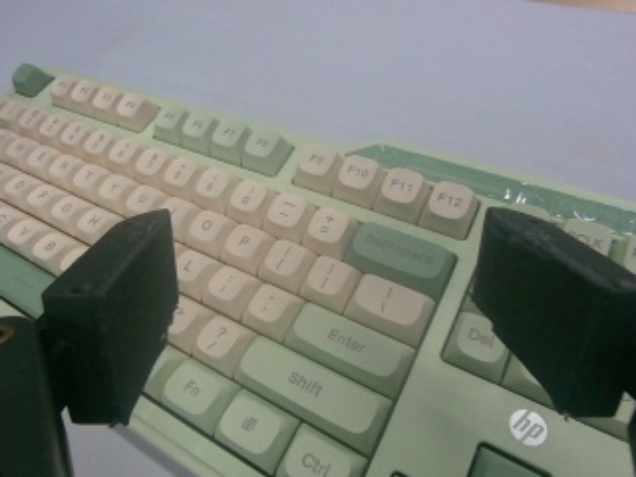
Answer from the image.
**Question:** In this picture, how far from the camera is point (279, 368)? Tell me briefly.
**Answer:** Relative to the camera, point (279, 368) sits at a depth of 14 cm.

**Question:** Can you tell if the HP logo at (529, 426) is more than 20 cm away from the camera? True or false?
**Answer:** false

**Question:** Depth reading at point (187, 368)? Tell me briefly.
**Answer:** In camera coordinates, point (187, 368) has a depth of 15 cm.

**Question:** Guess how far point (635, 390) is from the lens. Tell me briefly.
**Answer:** Point (635, 390) lies at roughly 7 cm from the camera.

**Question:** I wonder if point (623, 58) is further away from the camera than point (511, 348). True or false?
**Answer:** true

